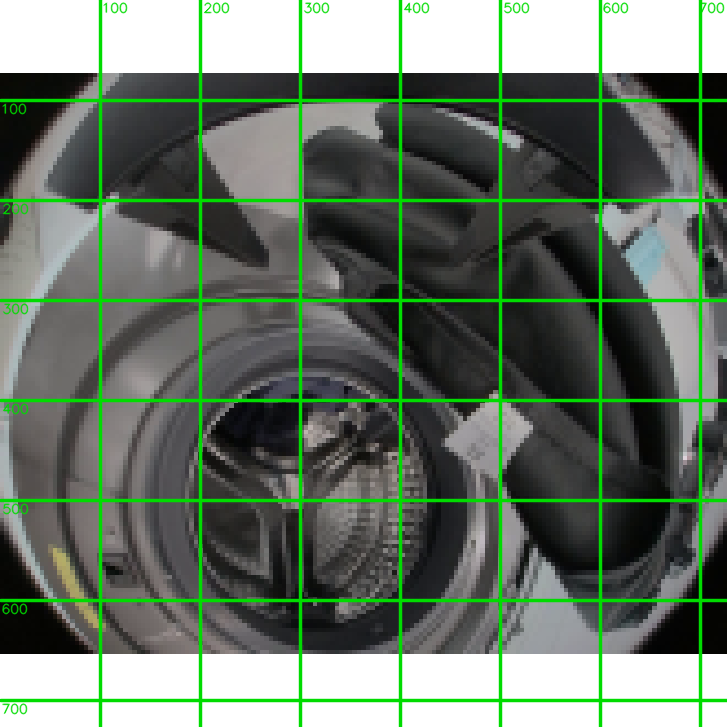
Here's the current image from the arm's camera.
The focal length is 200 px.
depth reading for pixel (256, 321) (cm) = 16
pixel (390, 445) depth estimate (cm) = 48
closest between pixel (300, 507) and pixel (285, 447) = pixel (300, 507)
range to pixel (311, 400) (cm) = 33
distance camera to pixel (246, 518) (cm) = 26
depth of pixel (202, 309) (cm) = 13
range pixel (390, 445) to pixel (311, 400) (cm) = 26
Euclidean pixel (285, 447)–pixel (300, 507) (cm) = 13
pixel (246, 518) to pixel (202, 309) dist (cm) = 35
